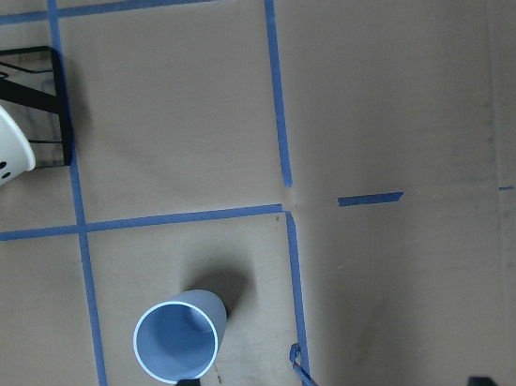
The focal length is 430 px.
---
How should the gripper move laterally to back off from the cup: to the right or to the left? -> right
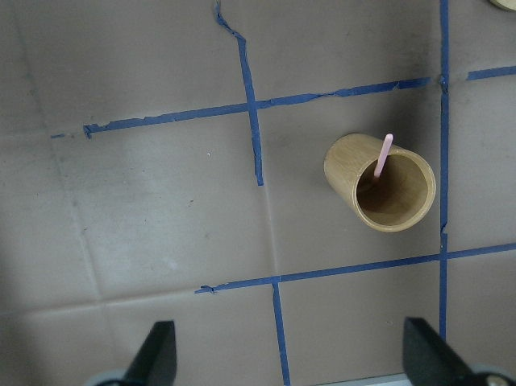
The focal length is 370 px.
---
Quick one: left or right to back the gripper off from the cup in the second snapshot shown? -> left
